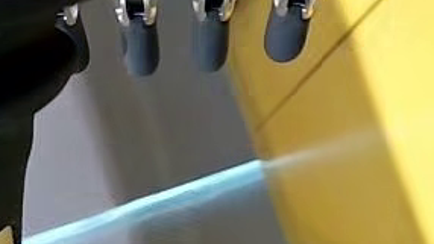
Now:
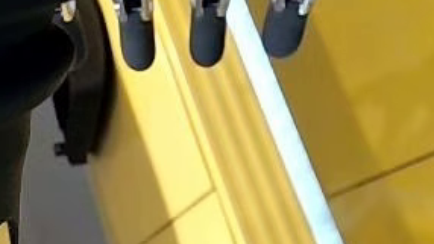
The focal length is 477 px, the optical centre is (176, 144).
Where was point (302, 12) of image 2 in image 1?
on the gripper
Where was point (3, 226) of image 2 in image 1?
on the gripper
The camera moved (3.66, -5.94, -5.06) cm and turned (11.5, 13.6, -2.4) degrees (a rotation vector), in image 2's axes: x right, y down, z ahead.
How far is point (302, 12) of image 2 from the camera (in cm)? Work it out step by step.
In image 1: it moves with the camera, so can't triangulate
Depth ~ 14.9 cm
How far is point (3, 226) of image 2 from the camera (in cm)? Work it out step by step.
In image 1: it moves with the camera, so can't triangulate
Depth ~ 7.5 cm
